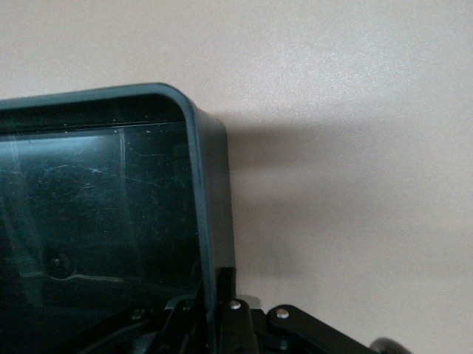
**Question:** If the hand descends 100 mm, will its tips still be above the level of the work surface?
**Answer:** no

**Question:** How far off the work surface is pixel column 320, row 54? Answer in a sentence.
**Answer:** Its height is 0 mm.

